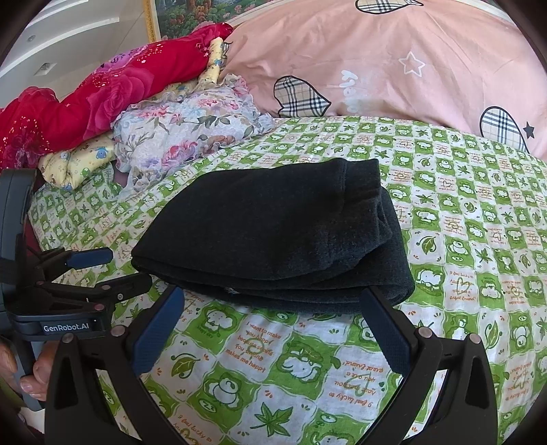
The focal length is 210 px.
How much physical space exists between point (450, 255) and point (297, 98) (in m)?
0.497

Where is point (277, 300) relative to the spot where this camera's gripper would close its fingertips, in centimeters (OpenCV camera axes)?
(0.4, 1.9, 2.0)

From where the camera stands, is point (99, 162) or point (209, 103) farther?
point (209, 103)

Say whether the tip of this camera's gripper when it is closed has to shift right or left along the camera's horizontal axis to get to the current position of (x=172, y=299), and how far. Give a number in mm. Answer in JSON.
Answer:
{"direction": "left", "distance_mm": 50}

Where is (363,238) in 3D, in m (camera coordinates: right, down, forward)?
(0.051, 0.007, 0.108)

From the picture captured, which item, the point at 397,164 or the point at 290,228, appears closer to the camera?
the point at 290,228

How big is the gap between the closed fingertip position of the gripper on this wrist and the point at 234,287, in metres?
0.031

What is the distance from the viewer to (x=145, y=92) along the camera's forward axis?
376 mm

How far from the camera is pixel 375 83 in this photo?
341mm

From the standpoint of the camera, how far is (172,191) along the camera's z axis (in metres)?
0.366

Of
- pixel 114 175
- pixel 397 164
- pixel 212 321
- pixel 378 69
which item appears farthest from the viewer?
pixel 114 175

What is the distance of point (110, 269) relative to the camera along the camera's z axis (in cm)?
22.7

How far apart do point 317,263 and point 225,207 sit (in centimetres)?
10.4

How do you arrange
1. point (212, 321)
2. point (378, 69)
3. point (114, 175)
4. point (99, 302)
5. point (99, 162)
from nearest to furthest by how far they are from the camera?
point (99, 302), point (212, 321), point (378, 69), point (99, 162), point (114, 175)

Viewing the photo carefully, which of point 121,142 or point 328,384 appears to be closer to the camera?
point 328,384

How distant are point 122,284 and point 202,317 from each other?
73 millimetres

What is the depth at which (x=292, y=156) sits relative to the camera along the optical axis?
36.5cm

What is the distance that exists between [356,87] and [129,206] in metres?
0.556

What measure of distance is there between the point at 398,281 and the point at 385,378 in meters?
0.067

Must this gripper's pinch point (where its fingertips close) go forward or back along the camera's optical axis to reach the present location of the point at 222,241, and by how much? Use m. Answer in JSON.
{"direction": "forward", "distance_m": 0.029}

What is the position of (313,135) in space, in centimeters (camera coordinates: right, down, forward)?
(8.9, -18.9, 40.7)

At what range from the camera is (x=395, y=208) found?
8.62 inches

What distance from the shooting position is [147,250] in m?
0.171

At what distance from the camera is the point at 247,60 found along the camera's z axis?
1.496 feet

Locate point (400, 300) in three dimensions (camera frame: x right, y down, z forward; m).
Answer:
(0.090, 0.051, 0.119)

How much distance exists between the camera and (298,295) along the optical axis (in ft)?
0.449

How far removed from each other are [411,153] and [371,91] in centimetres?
18.6
